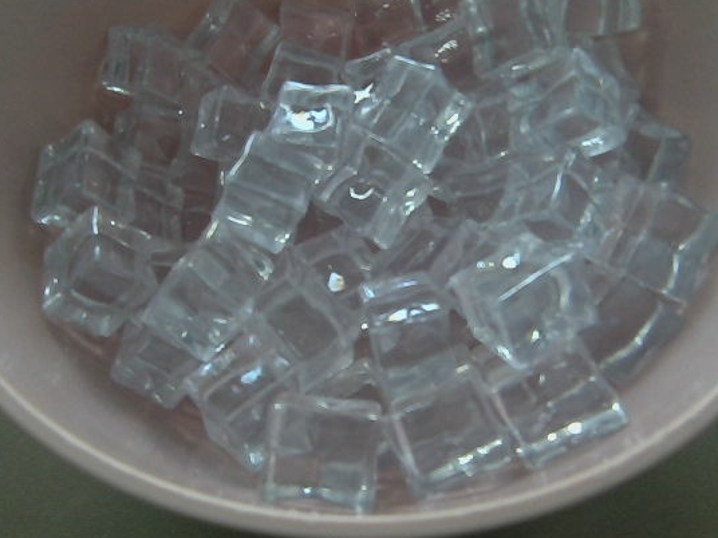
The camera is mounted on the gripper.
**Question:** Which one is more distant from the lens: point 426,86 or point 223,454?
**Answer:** point 426,86

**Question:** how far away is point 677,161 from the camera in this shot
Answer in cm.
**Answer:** 20

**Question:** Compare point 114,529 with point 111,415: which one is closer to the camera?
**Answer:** point 111,415

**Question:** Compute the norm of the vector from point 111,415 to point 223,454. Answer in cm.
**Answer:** 3

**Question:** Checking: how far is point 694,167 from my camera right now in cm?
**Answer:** 20

